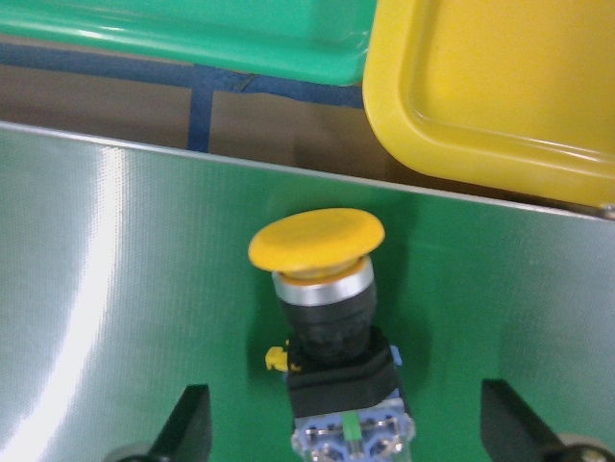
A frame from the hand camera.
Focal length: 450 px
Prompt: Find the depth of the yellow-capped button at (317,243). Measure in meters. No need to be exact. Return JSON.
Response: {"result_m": 0.13}

